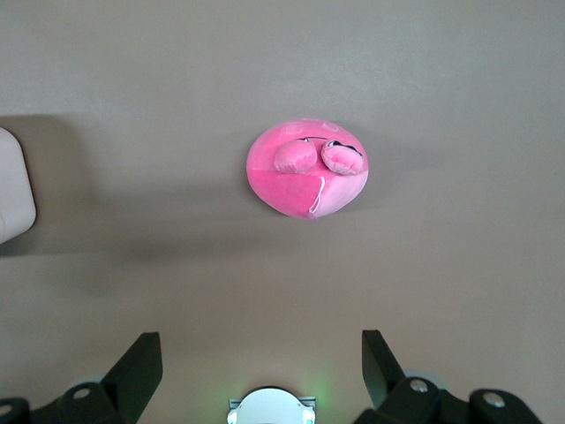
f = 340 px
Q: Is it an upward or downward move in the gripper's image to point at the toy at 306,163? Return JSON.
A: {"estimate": "up"}
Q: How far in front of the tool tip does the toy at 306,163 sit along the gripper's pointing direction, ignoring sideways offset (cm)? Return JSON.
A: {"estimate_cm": 26.5}
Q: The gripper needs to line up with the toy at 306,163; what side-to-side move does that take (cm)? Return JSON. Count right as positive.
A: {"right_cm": 4.0}
